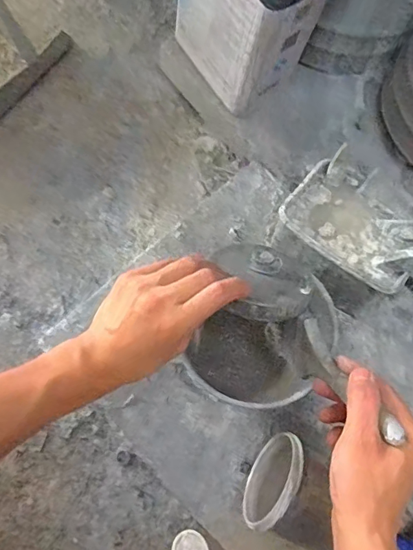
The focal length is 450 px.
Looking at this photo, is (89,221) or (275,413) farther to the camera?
(89,221)

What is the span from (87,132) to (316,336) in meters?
0.503

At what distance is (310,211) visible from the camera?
520mm

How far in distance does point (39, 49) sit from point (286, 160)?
0.409m

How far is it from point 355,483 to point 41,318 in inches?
18.58

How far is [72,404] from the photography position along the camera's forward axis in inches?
13.25

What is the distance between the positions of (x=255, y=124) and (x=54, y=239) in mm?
334

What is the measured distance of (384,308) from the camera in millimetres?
582

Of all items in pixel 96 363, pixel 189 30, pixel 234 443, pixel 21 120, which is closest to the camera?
pixel 96 363

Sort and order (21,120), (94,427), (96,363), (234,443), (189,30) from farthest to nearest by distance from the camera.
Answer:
1. (21,120)
2. (189,30)
3. (94,427)
4. (234,443)
5. (96,363)

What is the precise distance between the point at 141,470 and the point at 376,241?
401 mm

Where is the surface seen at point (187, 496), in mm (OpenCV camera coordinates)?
(-22, 250, 490)

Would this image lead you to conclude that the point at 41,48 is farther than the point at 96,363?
Yes

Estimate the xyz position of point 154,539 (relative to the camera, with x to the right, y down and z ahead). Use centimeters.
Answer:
(-6.4, 32.6, 53.3)

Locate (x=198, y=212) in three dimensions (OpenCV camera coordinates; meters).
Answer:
(-0.011, -0.083, 0.624)

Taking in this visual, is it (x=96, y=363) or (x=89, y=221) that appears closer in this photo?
(x=96, y=363)

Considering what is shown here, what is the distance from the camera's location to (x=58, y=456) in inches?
22.39

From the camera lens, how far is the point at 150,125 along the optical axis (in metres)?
0.730

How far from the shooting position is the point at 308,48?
0.651m

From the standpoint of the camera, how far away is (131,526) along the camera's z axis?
538 mm

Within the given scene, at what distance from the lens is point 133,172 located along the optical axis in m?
0.706

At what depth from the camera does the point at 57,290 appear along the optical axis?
638 millimetres

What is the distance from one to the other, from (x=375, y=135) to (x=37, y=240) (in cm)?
51.6
